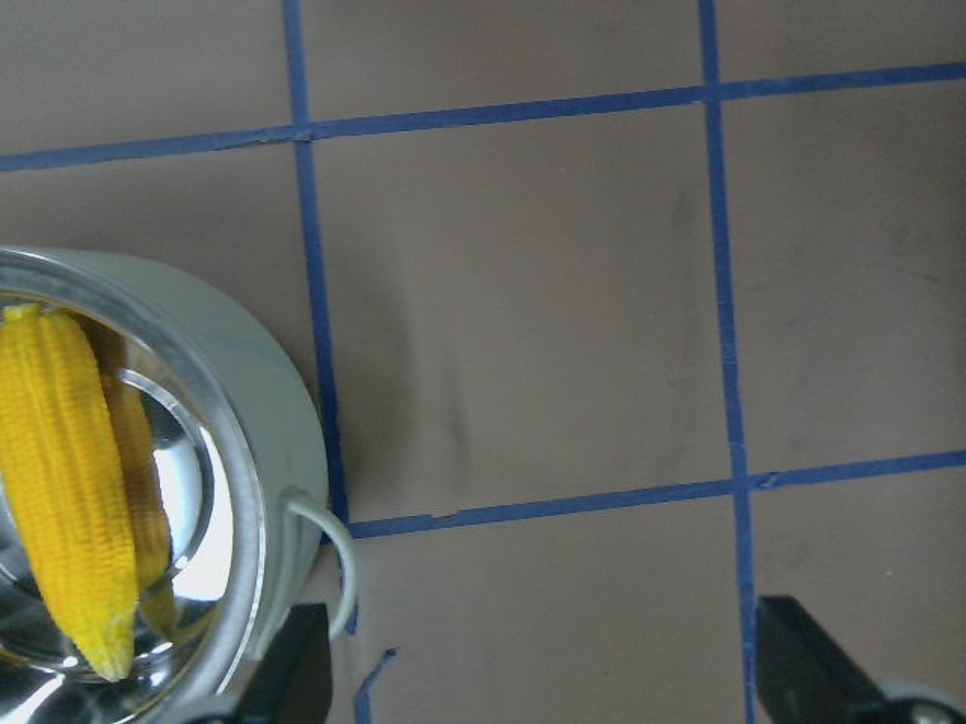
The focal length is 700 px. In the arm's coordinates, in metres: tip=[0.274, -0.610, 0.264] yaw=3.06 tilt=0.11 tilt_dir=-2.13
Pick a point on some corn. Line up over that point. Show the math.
Corn: pixel (62, 474)
Where the gripper would land: (488, 459)
Error right in the image: about -0.200 m
Error up in the image: about 0.011 m (measured in the arm's xy plane; from this camera angle, the point appears below the landing spot)
Image right, in the arm's axes = (cos(yaw), sin(yaw)) = (cos(3.06), sin(3.06)) = (-0.997, 0.082)
Image up, in the arm's axes = (-sin(yaw), cos(yaw)) = (-0.082, -0.997)
Move = error right * image right + error up * image up = -0.200 * (-0.997, 0.082) + 0.011 * (-0.082, -0.997) = (0.198, -0.027) m
Target = tip + move = (0.274, -0.610) + (0.198, -0.027) = (0.472, -0.637) m
Length of the move = sqrt(0.198^2 + (-0.027)^2) = 0.200 m
Lined up before moving (within 0.02 m)? 0.200 >= 0.02, so no
